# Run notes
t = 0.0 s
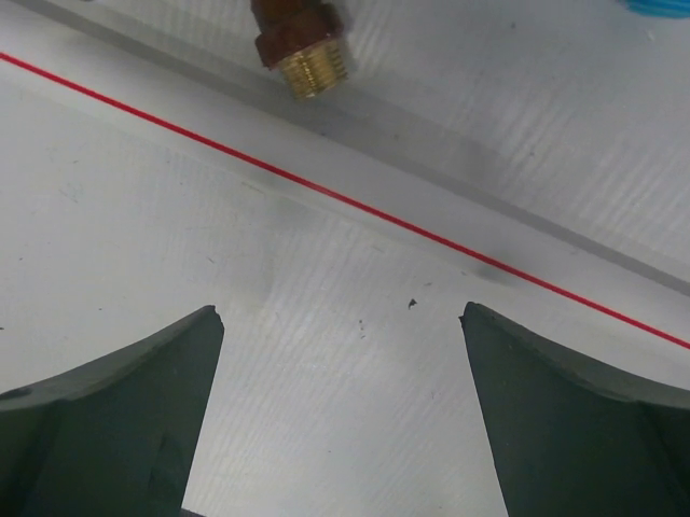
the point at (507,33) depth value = 13 centimetres.
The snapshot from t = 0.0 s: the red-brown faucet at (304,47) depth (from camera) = 12 centimetres.
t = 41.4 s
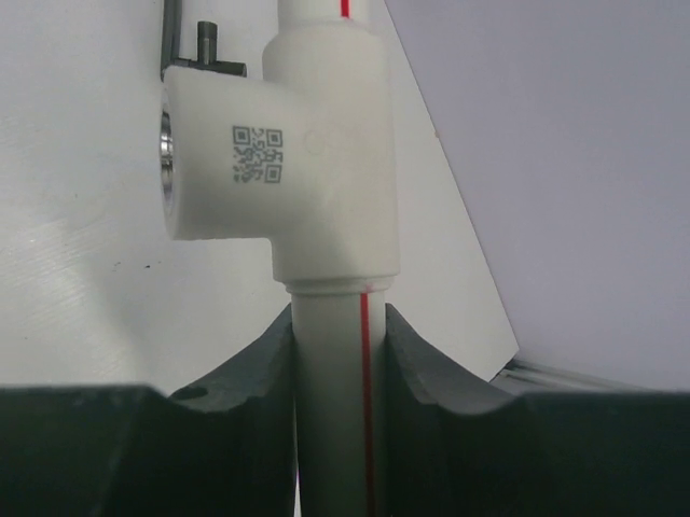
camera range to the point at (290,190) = 9 centimetres.
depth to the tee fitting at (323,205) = 9 centimetres.
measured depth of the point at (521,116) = 55 centimetres.
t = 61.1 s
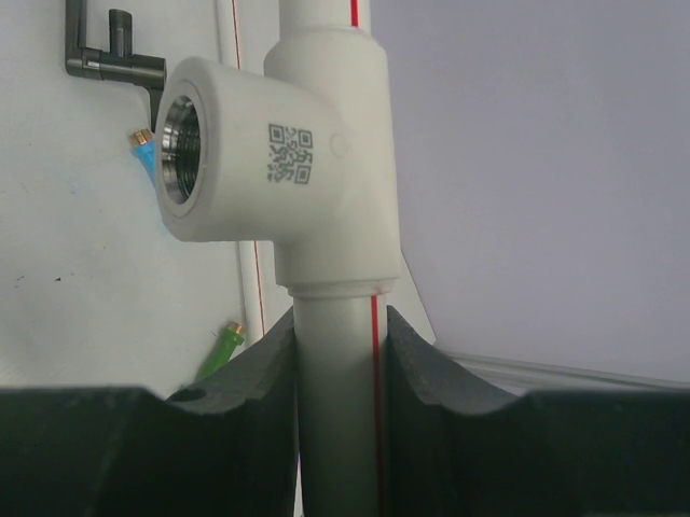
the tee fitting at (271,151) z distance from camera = 8 centimetres.
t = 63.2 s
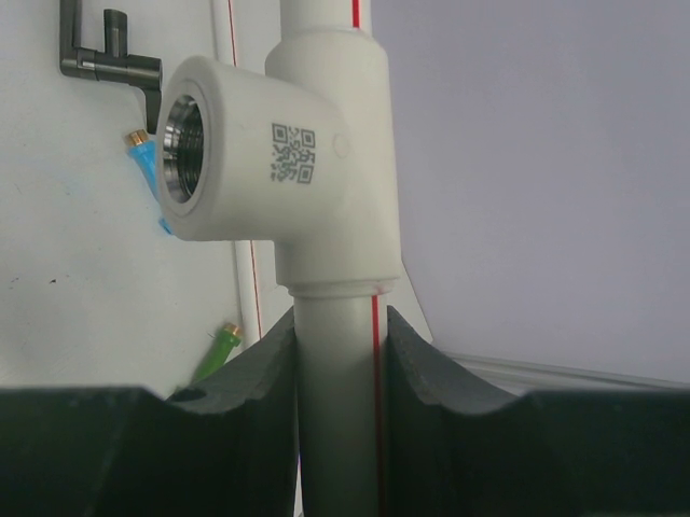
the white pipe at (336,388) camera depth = 11 centimetres.
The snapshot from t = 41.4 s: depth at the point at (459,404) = 7 centimetres.
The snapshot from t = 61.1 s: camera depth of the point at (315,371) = 11 centimetres.
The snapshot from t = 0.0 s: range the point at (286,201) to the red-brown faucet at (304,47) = 7 centimetres.
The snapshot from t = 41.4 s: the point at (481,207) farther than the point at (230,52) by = 19 centimetres.
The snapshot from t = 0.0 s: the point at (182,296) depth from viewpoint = 21 centimetres.
